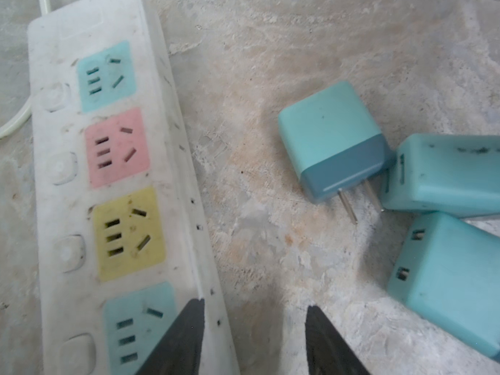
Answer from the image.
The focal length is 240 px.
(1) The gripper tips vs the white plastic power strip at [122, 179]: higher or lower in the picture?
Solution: Lower.
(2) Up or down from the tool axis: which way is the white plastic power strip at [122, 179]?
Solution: Up.
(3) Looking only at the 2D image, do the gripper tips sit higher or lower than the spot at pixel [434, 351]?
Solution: Higher.
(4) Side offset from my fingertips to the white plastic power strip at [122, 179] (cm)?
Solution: Left 6.4 cm.
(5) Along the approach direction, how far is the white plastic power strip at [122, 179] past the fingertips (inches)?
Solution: 1.5 in.
